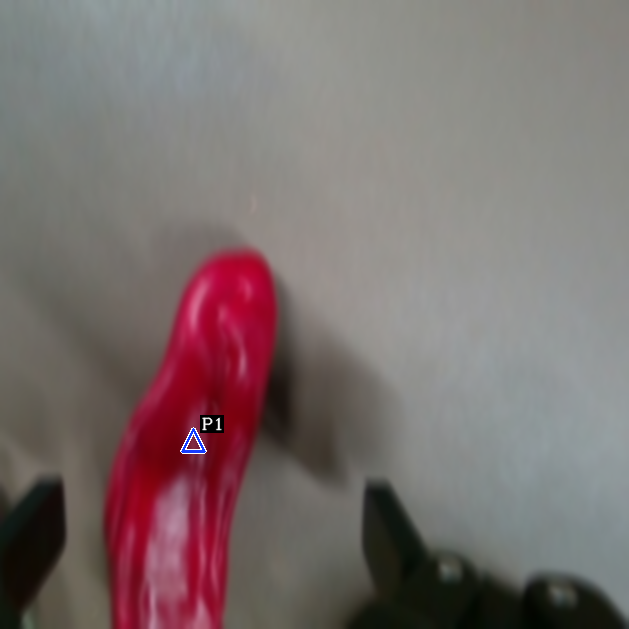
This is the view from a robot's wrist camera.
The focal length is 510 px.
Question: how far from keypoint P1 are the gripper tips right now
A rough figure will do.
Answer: approx. 5 cm

